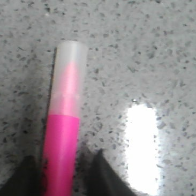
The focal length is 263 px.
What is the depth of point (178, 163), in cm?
12.3
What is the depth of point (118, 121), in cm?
12.7
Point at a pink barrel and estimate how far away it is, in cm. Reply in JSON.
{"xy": [60, 181], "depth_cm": 10.9}
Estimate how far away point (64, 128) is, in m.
0.112
